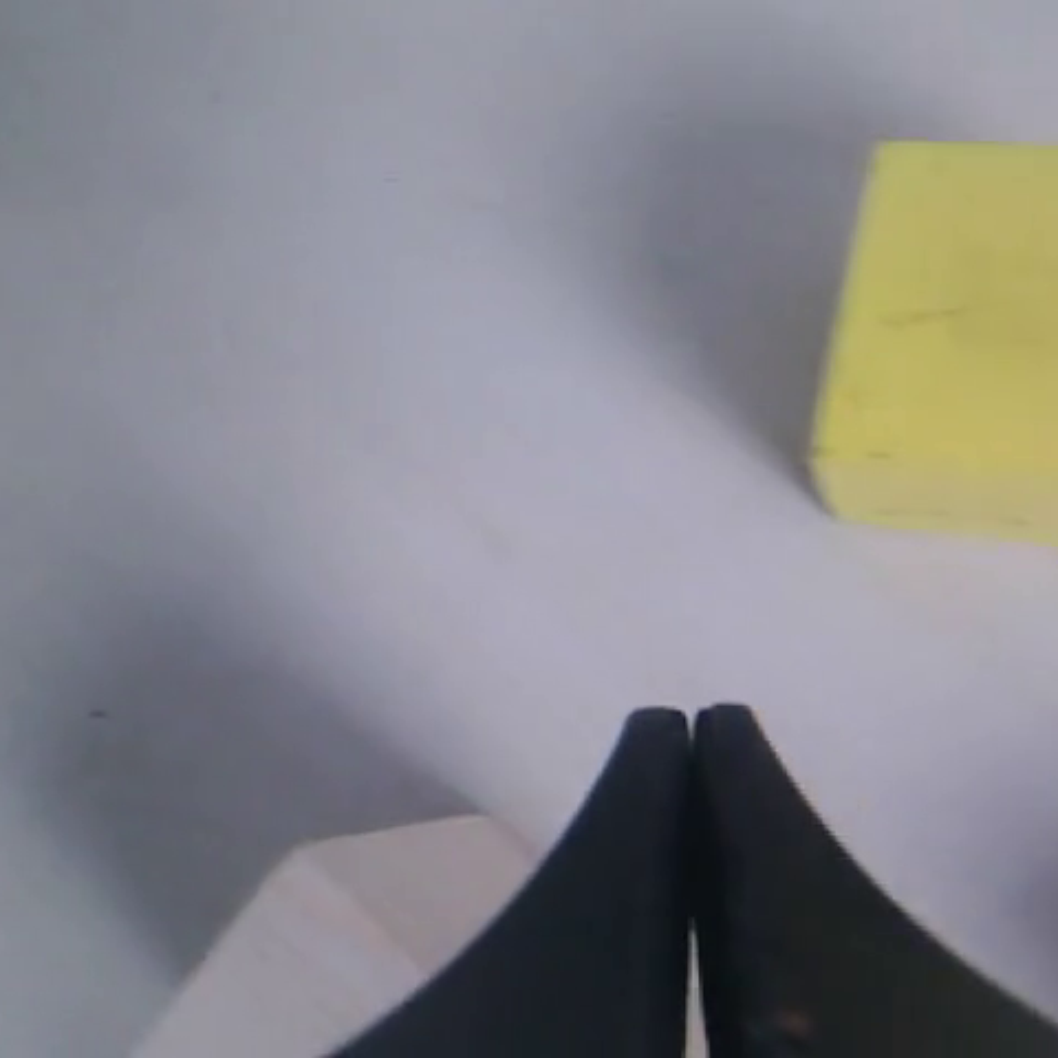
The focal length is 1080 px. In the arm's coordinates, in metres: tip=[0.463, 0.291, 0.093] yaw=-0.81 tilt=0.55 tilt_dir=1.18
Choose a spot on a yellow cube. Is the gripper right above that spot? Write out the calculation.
Yellow cube: pixel (1021, 364)
Where the gripper would land: (804, 722)
Error right in the picture: about 0.042 m
Error up in the picture: about 0.063 m
Picture right, in the arm's axes = (cos(yaw), sin(yaw)) = (cos(-0.81), sin(-0.81)) = (0.689, -0.724)
Picture up, in the arm's axes = (-sin(yaw), cos(yaw)) = (0.724, 0.689)
Move = error right * picture right + error up * picture up = 0.042 * (0.689, -0.724) + 0.063 * (0.724, 0.689) = (0.075, 0.013) m
Goal = tip + move = (0.463, 0.291) + (0.075, 0.013) = (0.538, 0.304) m
Length of the move = sqrt(0.075^2 + 0.013^2) = 0.076 m
Lined up (within 0.02 m)? 0.076 >= 0.02, so no
